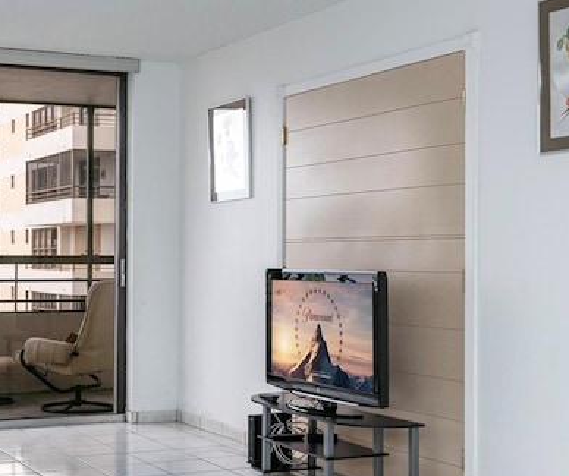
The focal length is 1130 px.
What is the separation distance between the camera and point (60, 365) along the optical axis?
25.5ft

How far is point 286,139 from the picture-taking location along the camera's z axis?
21.1ft

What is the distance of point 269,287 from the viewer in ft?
19.6

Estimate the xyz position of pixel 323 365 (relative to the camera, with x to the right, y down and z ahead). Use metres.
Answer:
(0.19, 0.62, 5.48)

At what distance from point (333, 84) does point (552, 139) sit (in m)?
1.78

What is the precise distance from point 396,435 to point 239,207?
6.99 feet

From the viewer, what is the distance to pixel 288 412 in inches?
217

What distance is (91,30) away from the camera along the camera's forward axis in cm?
668

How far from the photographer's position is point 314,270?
5.64 m

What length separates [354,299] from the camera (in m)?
5.25

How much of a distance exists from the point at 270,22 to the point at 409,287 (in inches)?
78.1

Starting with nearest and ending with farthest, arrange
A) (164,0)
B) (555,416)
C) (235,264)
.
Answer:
(555,416), (164,0), (235,264)

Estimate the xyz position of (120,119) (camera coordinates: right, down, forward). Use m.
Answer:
(-1.15, -0.84, 7.93)

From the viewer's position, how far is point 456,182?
5.00 meters

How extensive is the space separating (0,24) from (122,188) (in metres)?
1.77

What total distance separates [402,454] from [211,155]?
8.96 feet

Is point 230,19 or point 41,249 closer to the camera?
point 230,19

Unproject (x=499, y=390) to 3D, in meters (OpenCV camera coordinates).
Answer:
(0.90, 0.64, 4.72)

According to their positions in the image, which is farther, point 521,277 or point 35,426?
point 35,426

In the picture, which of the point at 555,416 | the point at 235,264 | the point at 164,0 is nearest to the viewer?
the point at 555,416

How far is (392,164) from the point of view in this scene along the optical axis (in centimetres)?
546

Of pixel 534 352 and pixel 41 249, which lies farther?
pixel 41 249

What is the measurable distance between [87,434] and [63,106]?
2260 mm
